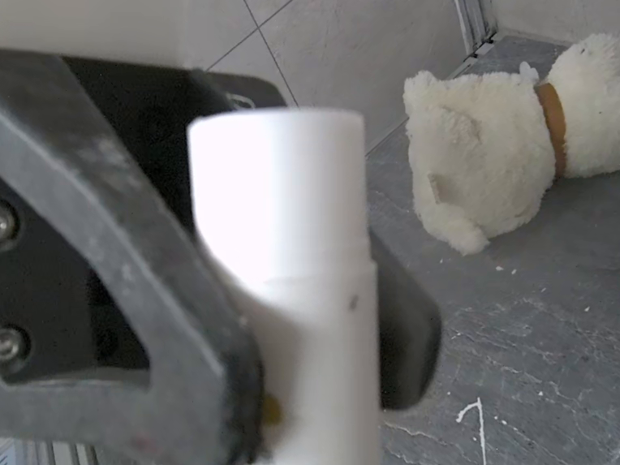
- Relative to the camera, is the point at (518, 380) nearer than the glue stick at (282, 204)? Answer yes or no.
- No
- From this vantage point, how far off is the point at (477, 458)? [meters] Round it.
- 0.39 meters
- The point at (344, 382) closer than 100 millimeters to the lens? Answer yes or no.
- Yes
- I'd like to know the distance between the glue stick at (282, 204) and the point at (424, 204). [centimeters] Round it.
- 45 centimeters
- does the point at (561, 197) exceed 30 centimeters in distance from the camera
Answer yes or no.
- Yes
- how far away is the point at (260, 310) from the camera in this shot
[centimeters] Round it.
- 6 centimeters
